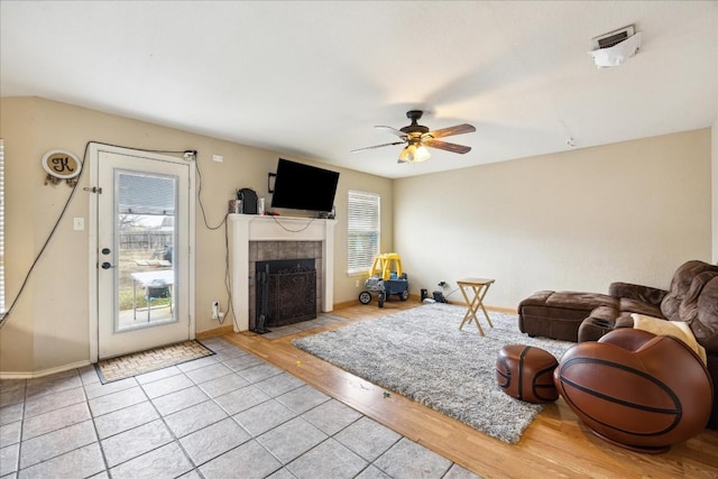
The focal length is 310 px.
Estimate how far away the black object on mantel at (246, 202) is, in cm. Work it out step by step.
Endpoints: (247, 187), (247, 214)
Physical span: about 35.6 cm
Span in pixels = 214 - 187 = 27 px
Depth = focal length * physical span / span in pixels = 310 * 35.6 / 27 = 408.7 cm
